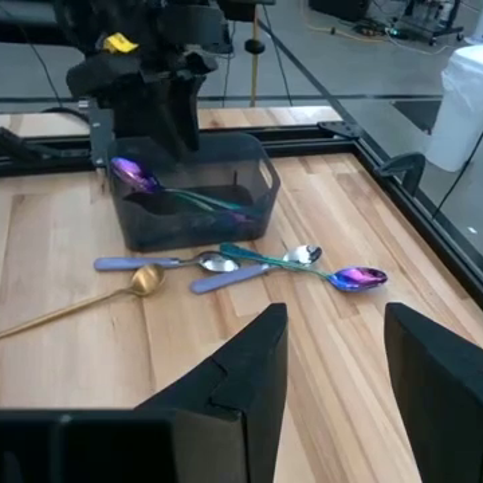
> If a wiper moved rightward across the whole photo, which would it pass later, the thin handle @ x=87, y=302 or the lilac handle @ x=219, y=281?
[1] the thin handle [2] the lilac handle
2
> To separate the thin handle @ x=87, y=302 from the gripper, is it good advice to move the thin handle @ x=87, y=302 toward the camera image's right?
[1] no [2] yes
1
